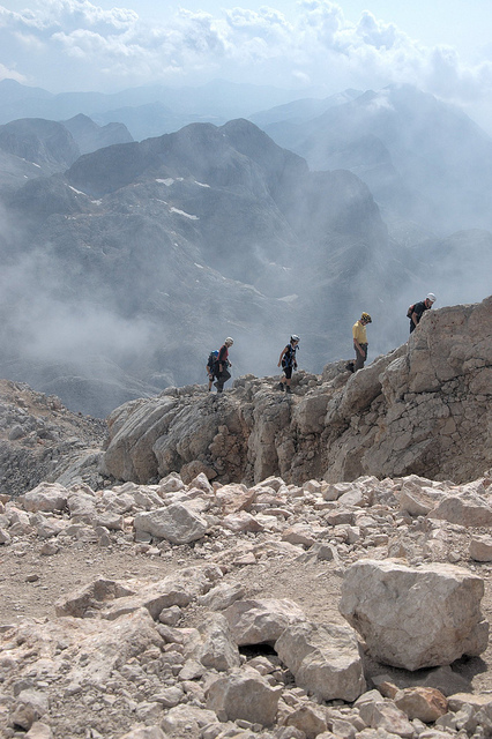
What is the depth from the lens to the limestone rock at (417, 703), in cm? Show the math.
Edges: (394, 703), (447, 703)
Real span parallel to the image plane ≈ 29.6 cm
Span in pixels = 447 − 394 = 53 px
Focal length ≈ 680 px
Depth = focal length × real span ÷ span in pixels = 680 × 29.6 ÷ 53 = 379.8 cm
